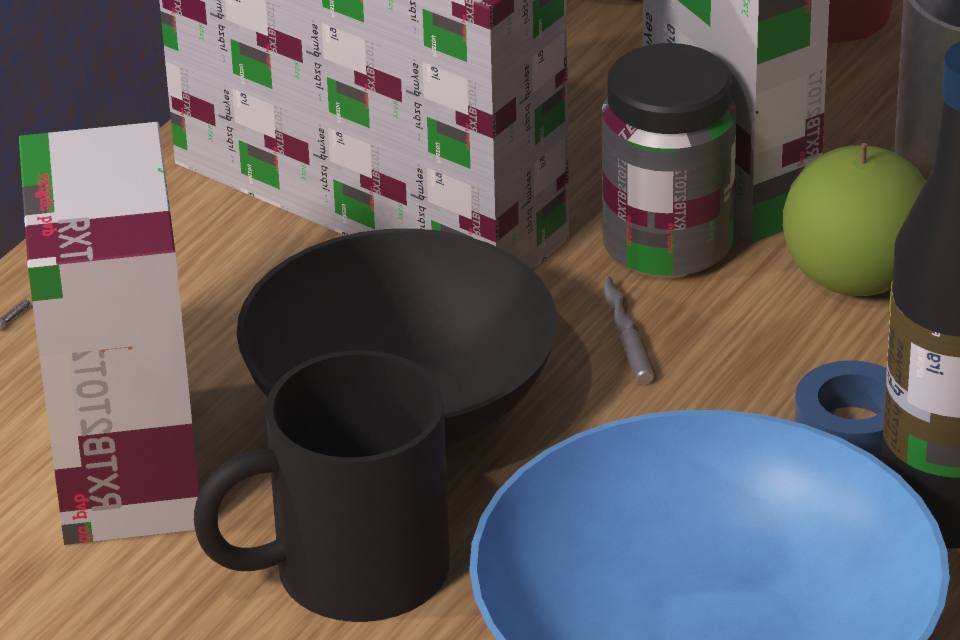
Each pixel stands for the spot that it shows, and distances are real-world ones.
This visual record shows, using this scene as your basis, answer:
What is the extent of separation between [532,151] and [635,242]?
0.067 m

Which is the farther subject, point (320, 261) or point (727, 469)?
point (320, 261)

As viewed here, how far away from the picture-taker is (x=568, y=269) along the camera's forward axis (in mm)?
1634

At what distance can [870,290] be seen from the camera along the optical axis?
1590 mm

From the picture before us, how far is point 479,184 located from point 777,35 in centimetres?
15.4

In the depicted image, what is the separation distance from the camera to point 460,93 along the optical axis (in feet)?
5.105

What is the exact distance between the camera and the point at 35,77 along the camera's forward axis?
82.58 inches

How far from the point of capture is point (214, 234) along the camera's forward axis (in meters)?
1.663

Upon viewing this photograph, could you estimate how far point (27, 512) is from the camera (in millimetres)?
1503

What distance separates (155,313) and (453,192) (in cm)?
22.4

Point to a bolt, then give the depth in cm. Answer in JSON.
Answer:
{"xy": [13, 313], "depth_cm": 161.0}

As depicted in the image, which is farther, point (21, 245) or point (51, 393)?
point (21, 245)

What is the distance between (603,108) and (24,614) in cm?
36.8

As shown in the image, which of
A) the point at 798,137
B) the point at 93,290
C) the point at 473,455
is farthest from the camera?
the point at 798,137

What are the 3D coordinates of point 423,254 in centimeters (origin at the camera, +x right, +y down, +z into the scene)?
(-2.6, -3.0, 158.7)

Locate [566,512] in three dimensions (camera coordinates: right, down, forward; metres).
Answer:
(0.037, 0.082, 1.458)

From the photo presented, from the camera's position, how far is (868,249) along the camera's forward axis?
1.571 m

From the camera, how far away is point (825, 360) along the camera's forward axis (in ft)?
5.164
